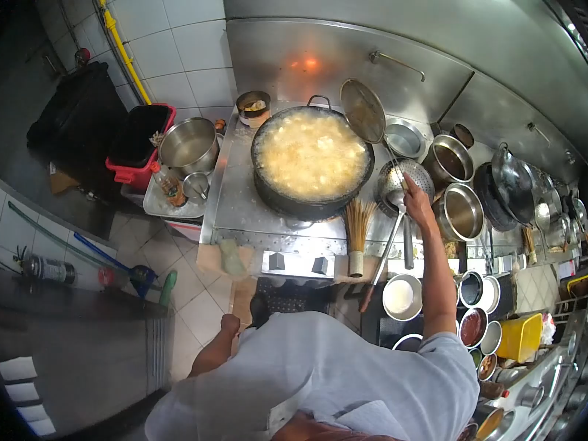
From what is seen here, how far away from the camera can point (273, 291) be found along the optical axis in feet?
4.641

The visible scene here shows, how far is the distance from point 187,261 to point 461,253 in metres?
1.623

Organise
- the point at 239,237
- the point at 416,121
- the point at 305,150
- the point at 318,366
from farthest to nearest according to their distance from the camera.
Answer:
the point at 416,121 > the point at 239,237 > the point at 305,150 > the point at 318,366

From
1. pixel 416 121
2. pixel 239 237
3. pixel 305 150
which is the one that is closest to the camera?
pixel 305 150

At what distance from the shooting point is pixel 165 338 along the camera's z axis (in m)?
1.125

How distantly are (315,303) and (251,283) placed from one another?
0.437 metres

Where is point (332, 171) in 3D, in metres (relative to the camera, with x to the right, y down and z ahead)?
(0.130, -0.163, 0.740)

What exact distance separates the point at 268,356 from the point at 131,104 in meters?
1.542

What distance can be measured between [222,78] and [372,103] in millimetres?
846

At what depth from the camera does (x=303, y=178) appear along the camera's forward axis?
729 millimetres

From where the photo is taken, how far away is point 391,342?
71.2 centimetres

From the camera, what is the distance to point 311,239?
2.854 feet

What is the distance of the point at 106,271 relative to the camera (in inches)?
43.98

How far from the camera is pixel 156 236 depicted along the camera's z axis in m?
1.505

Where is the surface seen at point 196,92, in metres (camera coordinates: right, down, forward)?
(-0.580, -0.744, 1.083)

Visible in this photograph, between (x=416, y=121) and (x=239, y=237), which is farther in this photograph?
(x=416, y=121)

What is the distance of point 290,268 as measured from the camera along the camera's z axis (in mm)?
771

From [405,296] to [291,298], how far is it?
81.9 cm

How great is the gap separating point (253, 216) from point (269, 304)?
780 millimetres

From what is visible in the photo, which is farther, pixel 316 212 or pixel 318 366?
pixel 316 212

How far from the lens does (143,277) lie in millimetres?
1319

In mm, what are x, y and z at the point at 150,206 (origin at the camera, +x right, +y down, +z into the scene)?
(-654, -56, 877)

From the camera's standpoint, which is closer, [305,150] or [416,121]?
[305,150]
